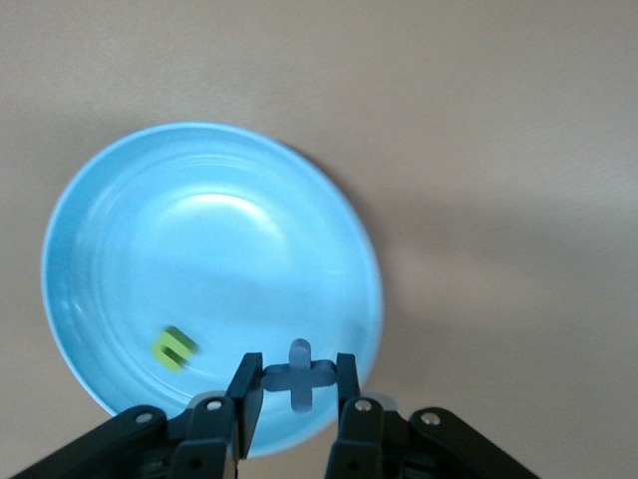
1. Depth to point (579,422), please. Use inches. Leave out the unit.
9.3
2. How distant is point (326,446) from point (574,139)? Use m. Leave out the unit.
0.240
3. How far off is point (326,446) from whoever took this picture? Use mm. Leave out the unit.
259
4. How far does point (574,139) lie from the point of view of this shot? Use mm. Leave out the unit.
207
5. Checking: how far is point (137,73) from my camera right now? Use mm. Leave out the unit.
224
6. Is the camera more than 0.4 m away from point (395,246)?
no
